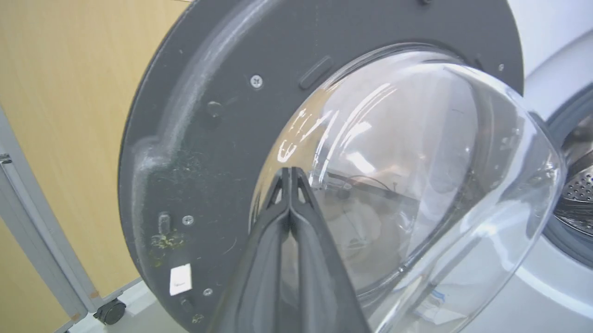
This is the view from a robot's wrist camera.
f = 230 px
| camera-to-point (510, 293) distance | 0.41 m. |
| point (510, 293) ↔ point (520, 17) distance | 0.48 m. |
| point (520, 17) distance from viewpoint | 0.28 m. |
